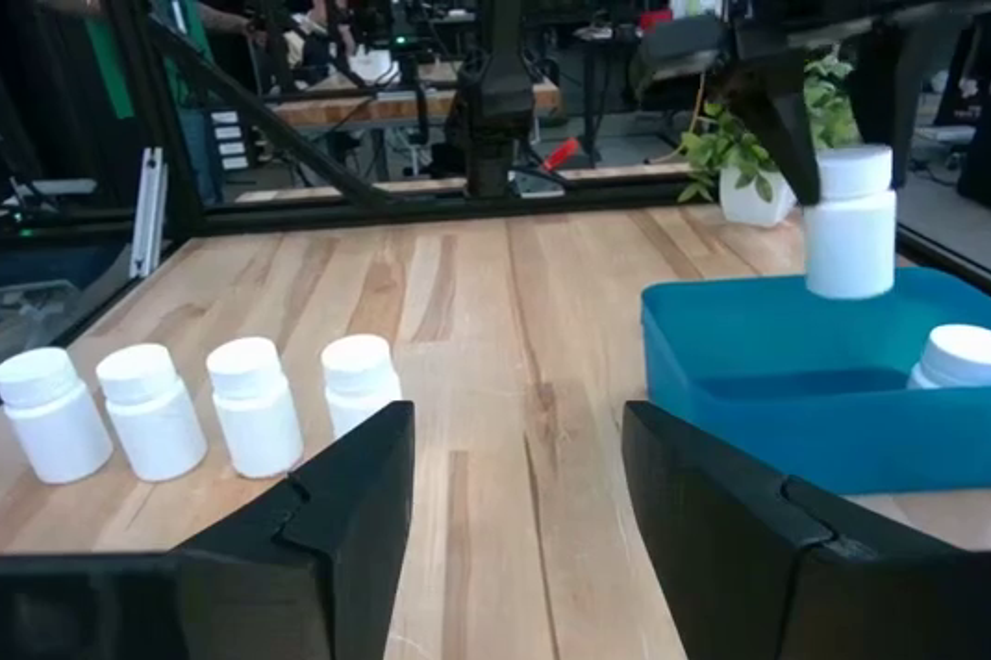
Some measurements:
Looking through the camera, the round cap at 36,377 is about 32.1 cm away.
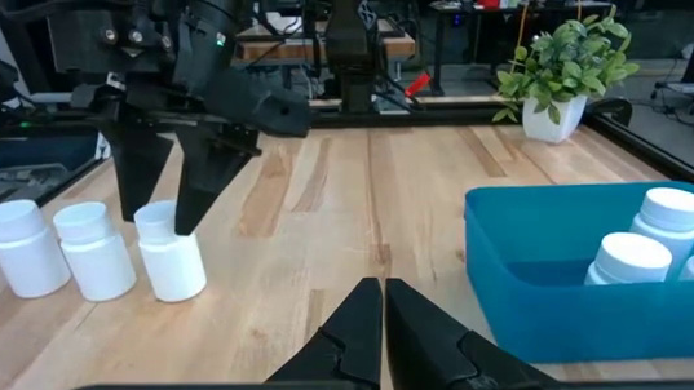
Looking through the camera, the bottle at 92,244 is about 30.8 cm away.
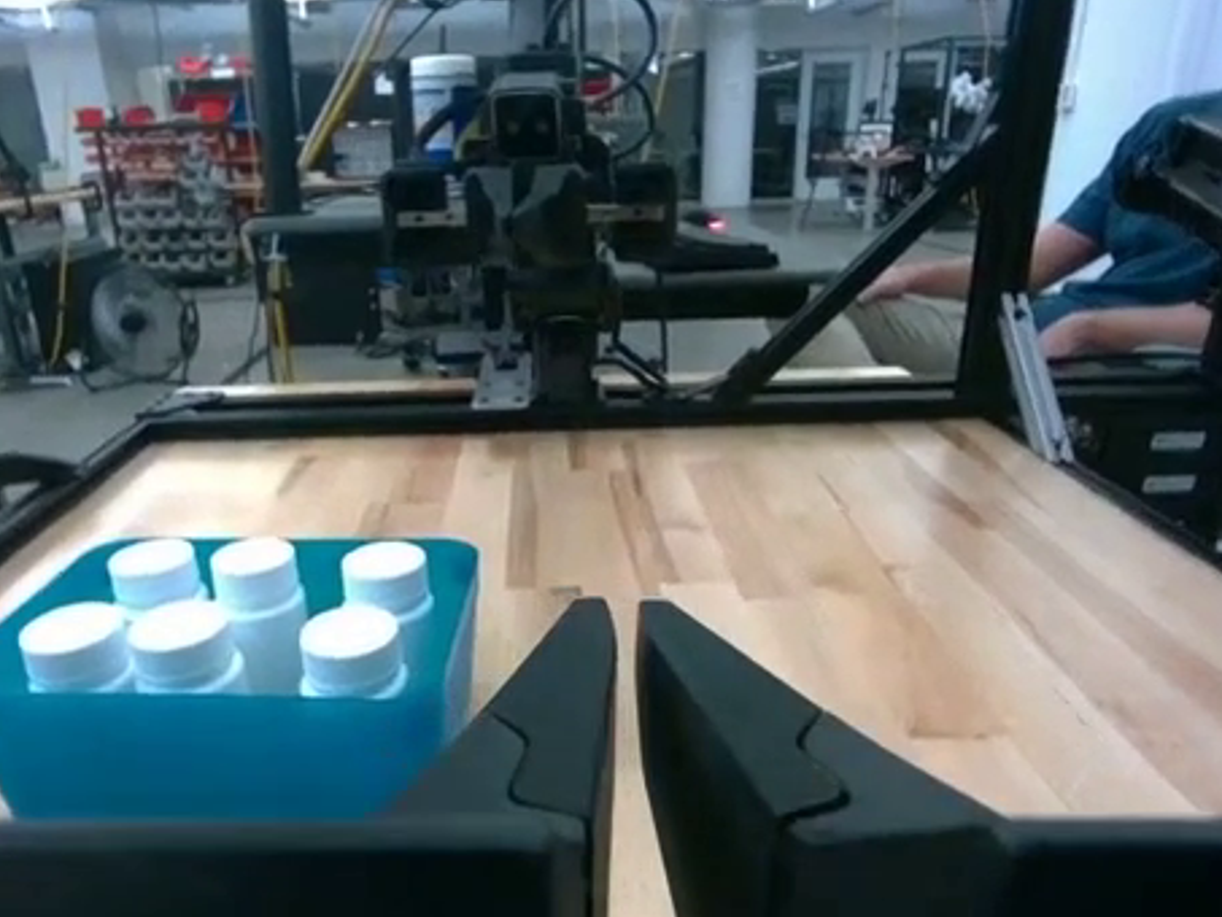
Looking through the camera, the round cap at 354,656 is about 30.3 cm away.
